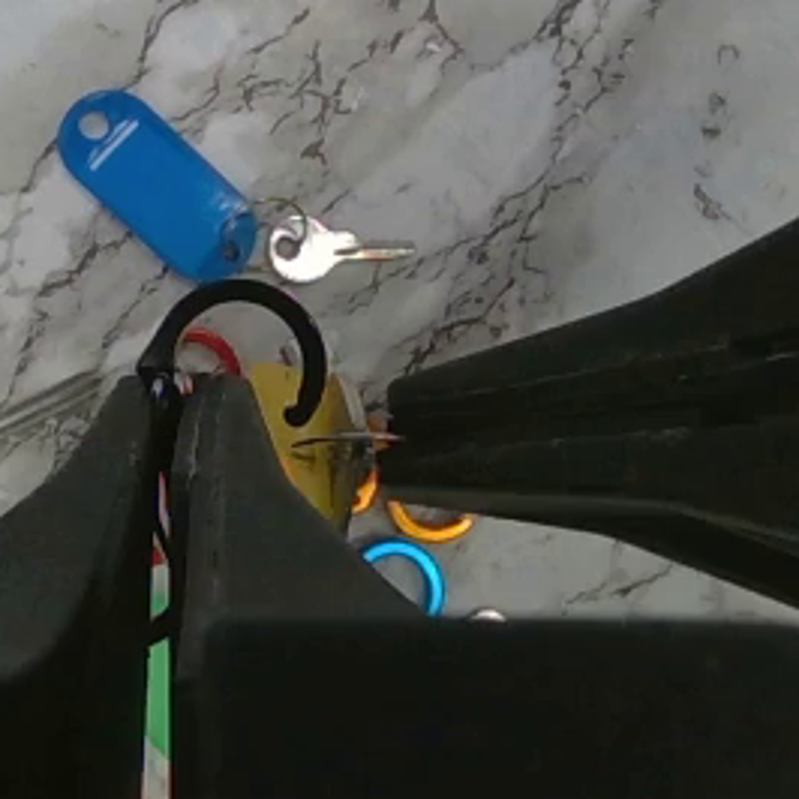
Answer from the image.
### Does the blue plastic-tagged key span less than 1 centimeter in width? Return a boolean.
False

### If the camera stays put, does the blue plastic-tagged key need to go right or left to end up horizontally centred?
Right.

